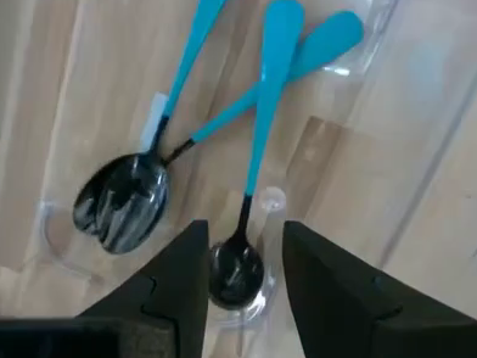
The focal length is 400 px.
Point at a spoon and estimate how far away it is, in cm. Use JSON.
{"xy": [236, 261], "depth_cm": 21.4}
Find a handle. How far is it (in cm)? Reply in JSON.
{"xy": [285, 10], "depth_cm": 18.2}
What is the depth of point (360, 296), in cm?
6.4
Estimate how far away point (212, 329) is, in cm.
24.2
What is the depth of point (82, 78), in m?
0.21
